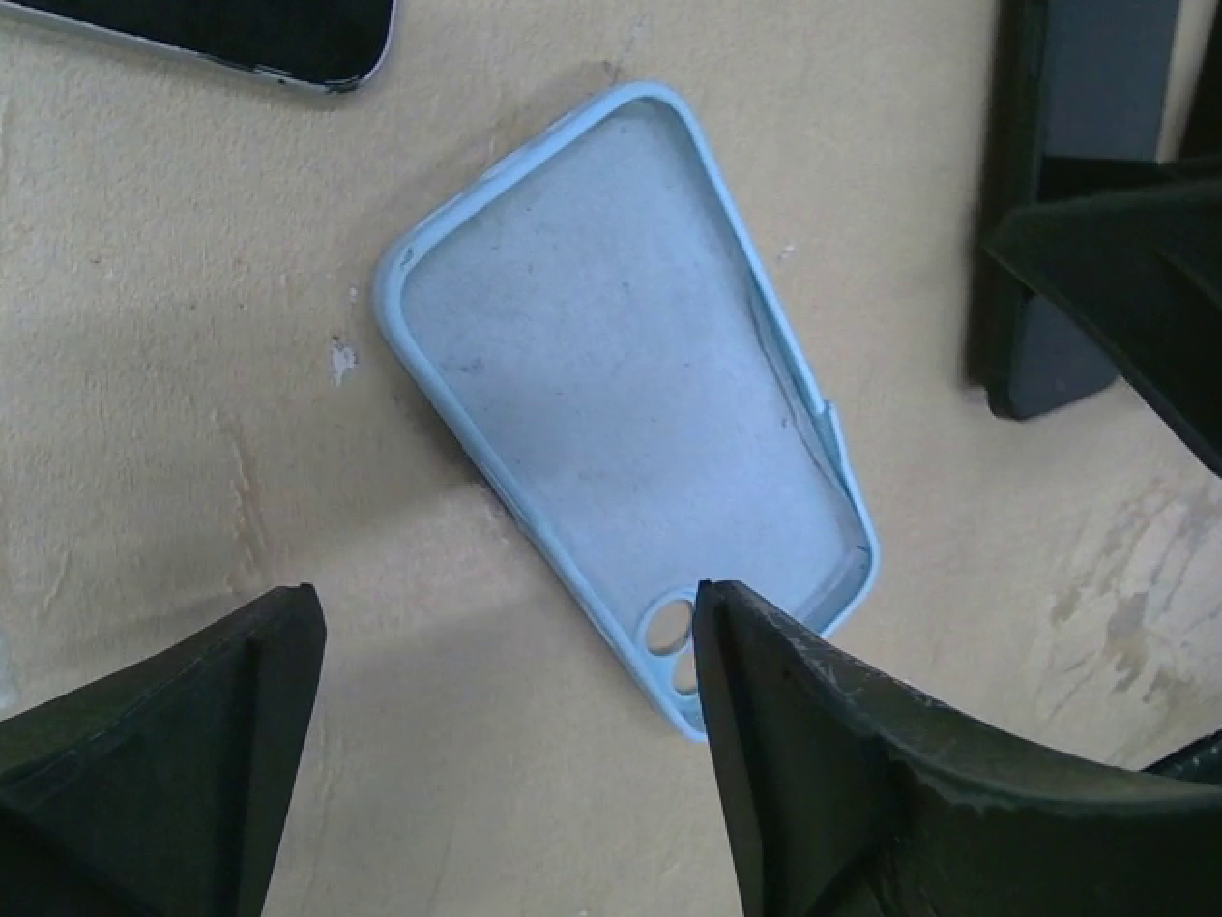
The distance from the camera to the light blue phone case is 7.0 in.
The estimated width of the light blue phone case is 3.0 in.
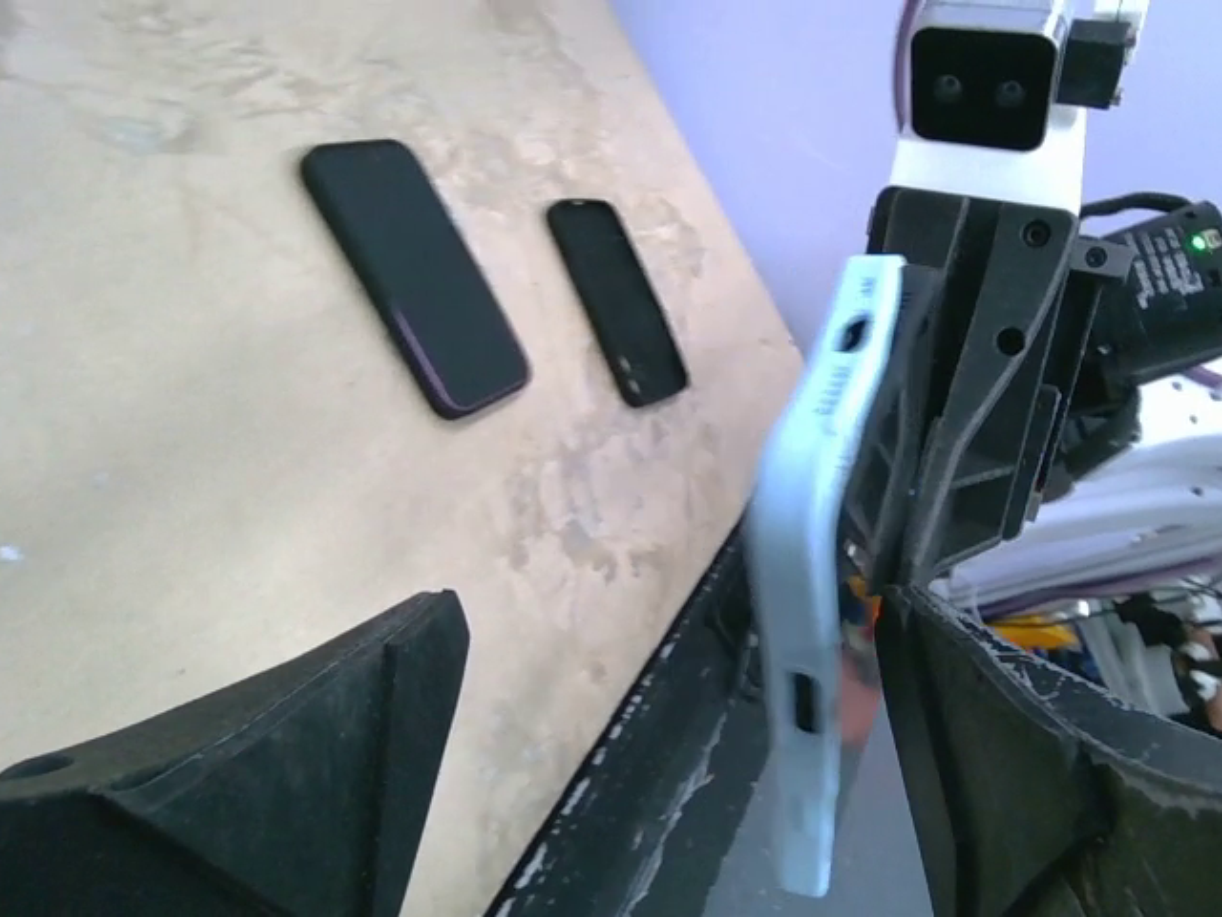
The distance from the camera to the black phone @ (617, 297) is 22.7 in.
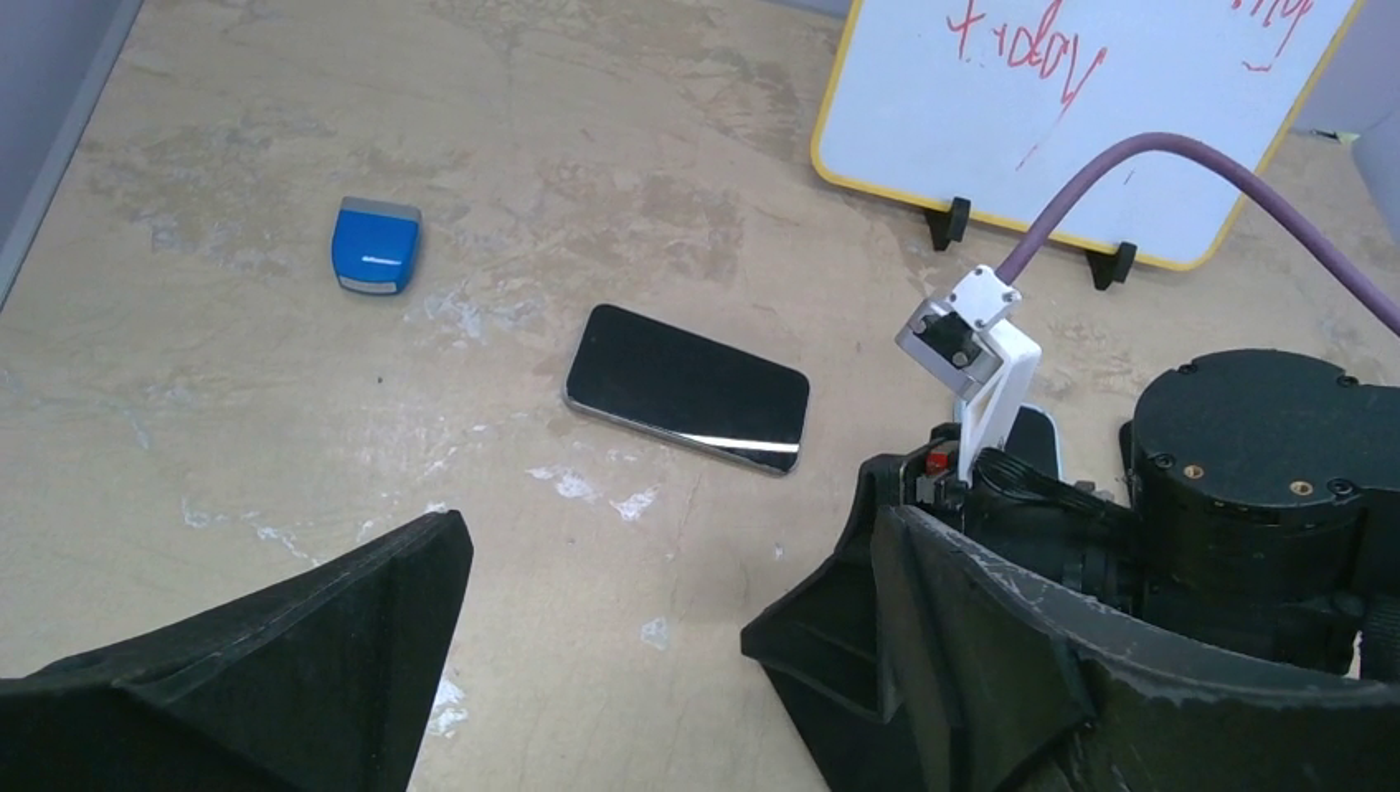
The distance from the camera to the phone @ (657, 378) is 16.7 in.
